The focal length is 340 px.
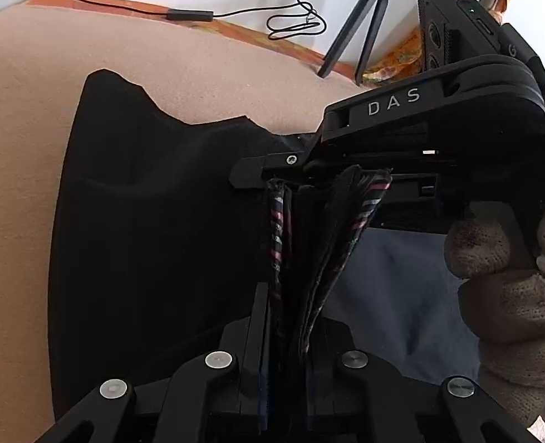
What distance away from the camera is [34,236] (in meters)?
0.146

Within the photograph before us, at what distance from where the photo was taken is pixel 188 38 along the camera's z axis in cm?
36.9

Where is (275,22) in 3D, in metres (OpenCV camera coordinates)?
(0.003, -0.317, 0.483)

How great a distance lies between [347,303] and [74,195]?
0.153m

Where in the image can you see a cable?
(193, 14)

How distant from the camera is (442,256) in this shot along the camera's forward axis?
0.807 ft

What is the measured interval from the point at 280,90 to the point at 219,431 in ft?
1.147

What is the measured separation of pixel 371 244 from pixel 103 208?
0.552ft

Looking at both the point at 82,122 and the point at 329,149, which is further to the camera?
the point at 82,122

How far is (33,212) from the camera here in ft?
0.505

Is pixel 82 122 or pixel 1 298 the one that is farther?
pixel 82 122

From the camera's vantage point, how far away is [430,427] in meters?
0.060

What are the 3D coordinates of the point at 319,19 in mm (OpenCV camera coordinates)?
(74, -325, 484)

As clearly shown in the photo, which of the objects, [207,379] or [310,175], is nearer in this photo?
[207,379]

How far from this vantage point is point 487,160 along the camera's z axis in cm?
10.3

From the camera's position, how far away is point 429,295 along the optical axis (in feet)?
0.708

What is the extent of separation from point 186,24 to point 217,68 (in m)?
0.151

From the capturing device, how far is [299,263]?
0.077 metres
